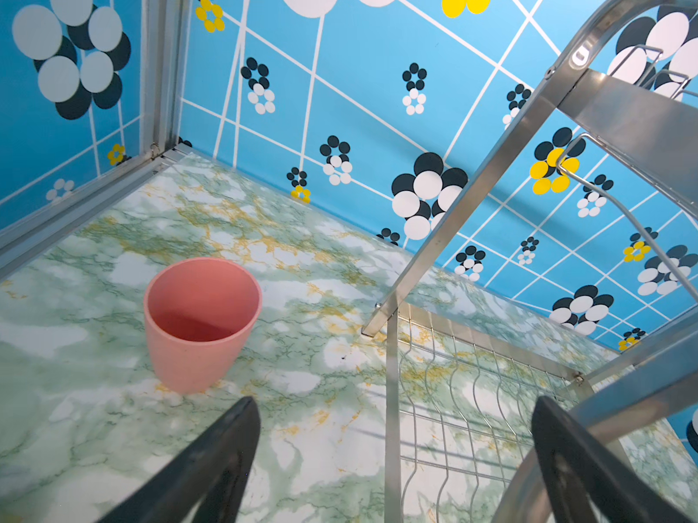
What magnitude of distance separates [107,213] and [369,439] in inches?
15.97

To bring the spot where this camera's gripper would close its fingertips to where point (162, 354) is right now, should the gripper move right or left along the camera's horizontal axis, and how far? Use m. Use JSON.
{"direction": "left", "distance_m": 0.147}

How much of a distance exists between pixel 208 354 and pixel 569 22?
0.607m

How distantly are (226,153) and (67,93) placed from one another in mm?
208

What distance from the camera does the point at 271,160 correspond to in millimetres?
559

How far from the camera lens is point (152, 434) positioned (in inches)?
10.93

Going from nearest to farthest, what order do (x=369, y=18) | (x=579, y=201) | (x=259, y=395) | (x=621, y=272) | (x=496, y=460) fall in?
(x=259, y=395), (x=496, y=460), (x=369, y=18), (x=579, y=201), (x=621, y=272)

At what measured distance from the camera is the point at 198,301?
11.80 inches

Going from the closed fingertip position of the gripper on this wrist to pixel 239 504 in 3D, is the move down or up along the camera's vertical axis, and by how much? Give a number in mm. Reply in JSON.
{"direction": "down", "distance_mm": 21}

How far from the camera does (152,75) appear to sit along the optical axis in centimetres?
47.3

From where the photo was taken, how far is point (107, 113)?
453mm

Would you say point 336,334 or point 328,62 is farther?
point 328,62

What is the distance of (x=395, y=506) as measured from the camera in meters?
0.304

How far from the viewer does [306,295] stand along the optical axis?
0.433 m

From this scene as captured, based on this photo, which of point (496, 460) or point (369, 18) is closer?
point (496, 460)

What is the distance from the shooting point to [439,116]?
481 millimetres

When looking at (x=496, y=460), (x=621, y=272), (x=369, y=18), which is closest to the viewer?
(x=496, y=460)

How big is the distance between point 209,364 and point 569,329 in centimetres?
82.1

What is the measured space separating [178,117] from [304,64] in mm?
241

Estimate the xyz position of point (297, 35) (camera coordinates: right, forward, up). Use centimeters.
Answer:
(-7.3, 43.6, 31.7)

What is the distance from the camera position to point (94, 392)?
0.932 feet

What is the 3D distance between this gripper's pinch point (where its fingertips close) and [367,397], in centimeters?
29.4

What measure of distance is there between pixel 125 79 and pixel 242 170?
0.619 feet

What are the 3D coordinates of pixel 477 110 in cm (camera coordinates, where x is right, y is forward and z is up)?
(22.2, 46.7, 24.5)

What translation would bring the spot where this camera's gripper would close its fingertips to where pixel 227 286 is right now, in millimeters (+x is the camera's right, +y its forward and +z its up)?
(-124, 197, 25)

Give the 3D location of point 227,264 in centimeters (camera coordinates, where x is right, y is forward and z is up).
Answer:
(-10.6, 28.5, -0.1)

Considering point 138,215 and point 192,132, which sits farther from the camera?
point 192,132
